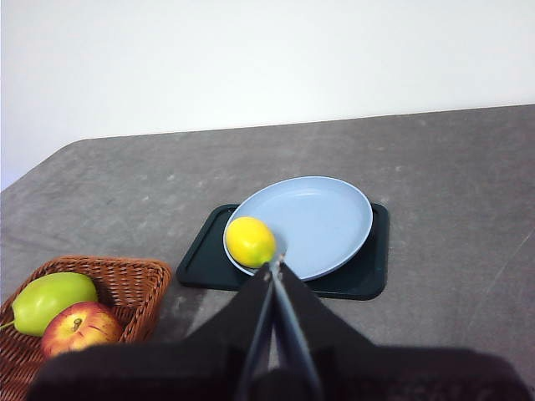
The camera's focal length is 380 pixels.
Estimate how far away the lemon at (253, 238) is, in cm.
46.1
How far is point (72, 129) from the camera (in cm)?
100.3
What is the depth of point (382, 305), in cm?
40.4
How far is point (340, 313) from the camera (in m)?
0.41
